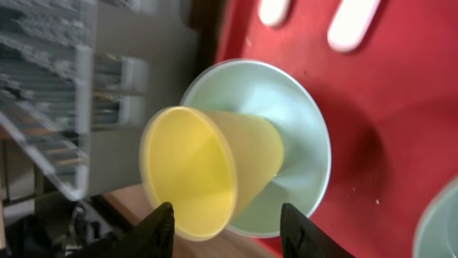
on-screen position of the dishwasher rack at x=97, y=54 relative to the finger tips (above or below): above
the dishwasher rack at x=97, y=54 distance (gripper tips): 0.145 m
